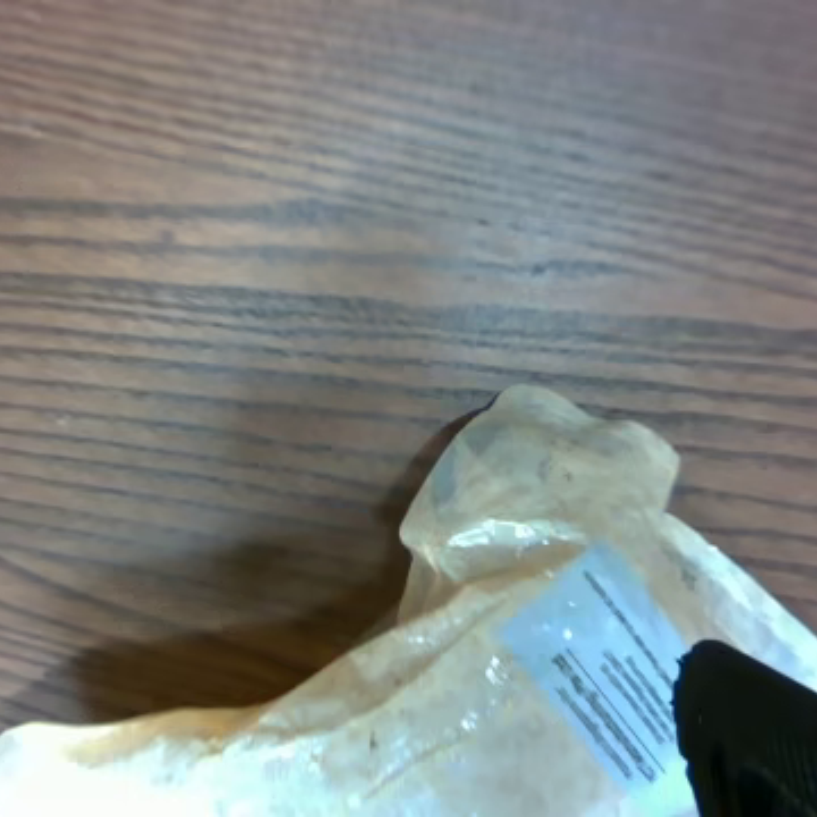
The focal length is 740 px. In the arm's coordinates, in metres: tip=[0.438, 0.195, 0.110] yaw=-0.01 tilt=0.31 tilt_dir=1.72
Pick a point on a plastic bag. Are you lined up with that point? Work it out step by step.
Plastic bag: at (491, 713)
Where the gripper would land: (348, 481)
Error right in the picture ~ 0.031 m
Error up in the picture ~ -0.037 m
Picture right, in the arm's axes = (cos(yaw), sin(yaw)) = (cos(-0.01), sin(-0.01)) = (1.000, -0.010)
Picture up, in the arm's axes = (-sin(yaw), cos(yaw)) = (0.010, 1.000)
Move = error right * picture right + error up * picture up = 0.031 * (1.000, -0.010) + (-0.037) * (0.010, 1.000) = (0.031, -0.037) m
Goal = tip + move = (0.438, 0.195) + (0.031, -0.037) = (0.469, 0.158) m
Length of the move = sqrt(0.031**2 + (-0.037)**2) = 0.048 m
Lined up (within 0.02 m)? 0.048 >= 0.02, so no
